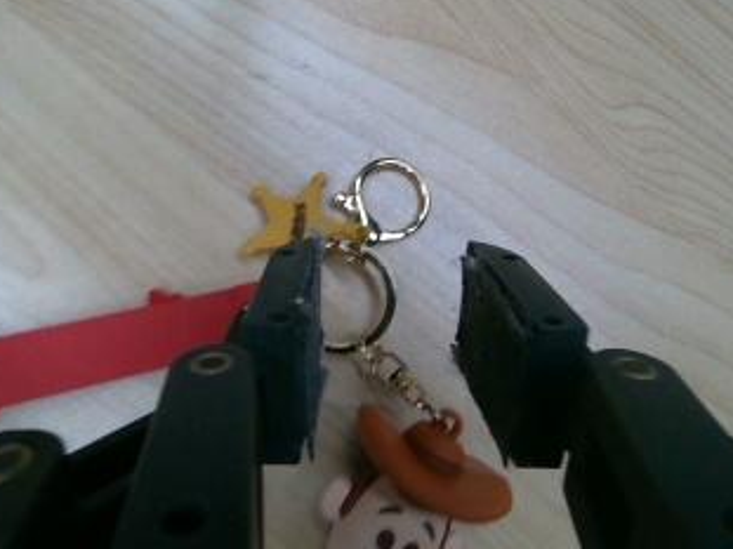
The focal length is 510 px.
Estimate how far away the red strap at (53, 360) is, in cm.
11.6
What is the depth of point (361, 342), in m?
0.140
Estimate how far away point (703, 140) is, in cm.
17.1
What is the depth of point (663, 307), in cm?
16.2
